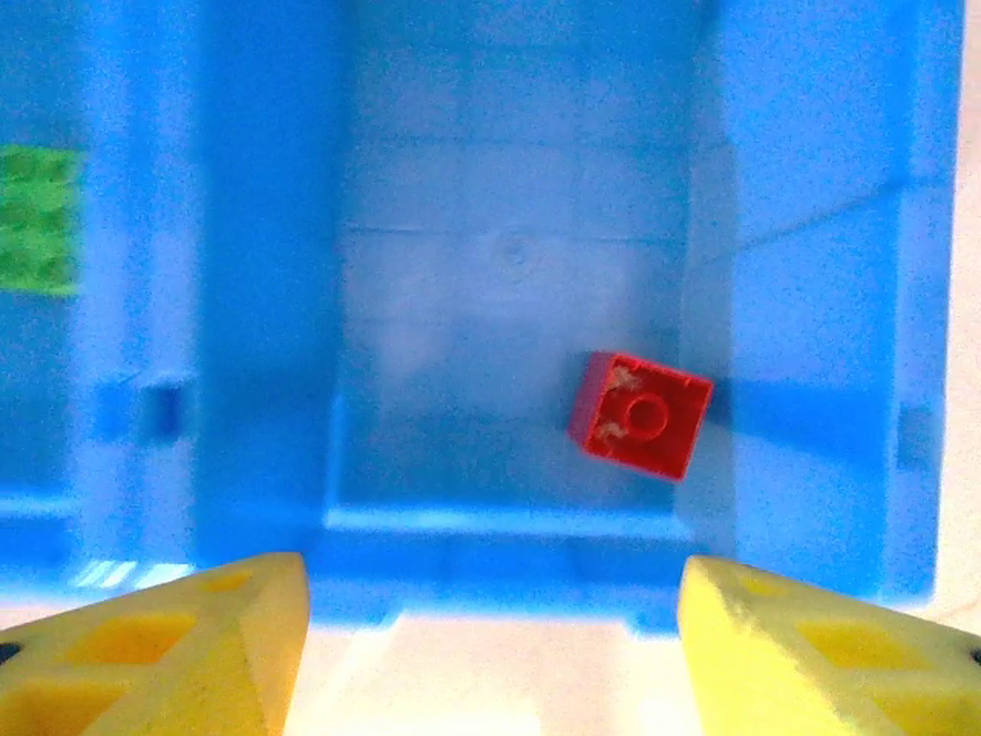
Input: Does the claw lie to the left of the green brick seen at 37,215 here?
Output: nope
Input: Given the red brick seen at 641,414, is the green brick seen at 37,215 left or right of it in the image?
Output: left
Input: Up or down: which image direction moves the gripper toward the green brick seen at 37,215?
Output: up
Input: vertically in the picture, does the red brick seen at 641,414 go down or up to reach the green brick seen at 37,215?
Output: up
